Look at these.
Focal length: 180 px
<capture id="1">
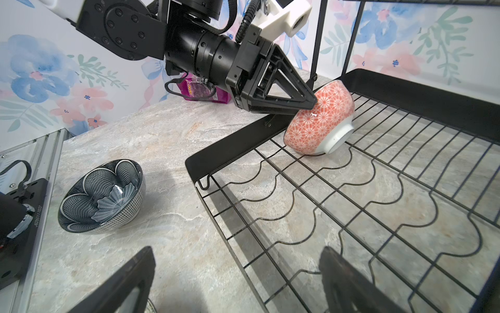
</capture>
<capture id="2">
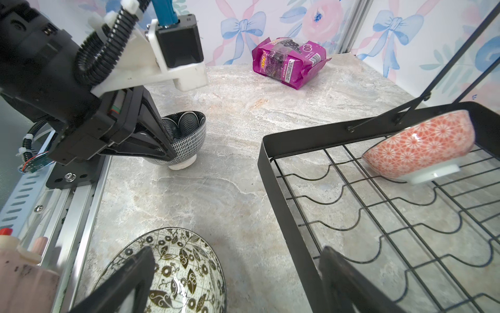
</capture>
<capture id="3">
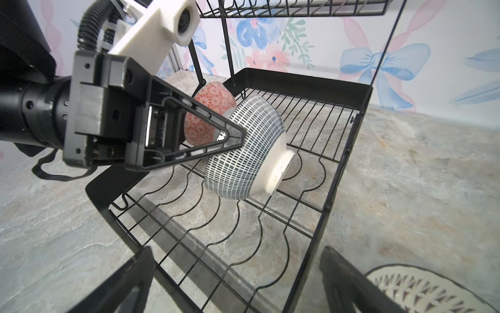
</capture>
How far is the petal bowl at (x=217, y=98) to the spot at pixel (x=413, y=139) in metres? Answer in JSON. {"answer_m": 0.362}
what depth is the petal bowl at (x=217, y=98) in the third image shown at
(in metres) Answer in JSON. {"answer_m": 0.283}
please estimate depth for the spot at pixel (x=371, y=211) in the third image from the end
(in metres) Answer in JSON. {"answer_m": 0.236}
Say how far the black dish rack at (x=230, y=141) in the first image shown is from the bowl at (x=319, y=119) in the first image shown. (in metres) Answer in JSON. {"answer_m": 0.135}
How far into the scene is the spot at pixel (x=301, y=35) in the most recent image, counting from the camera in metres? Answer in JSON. {"answer_m": 0.423}
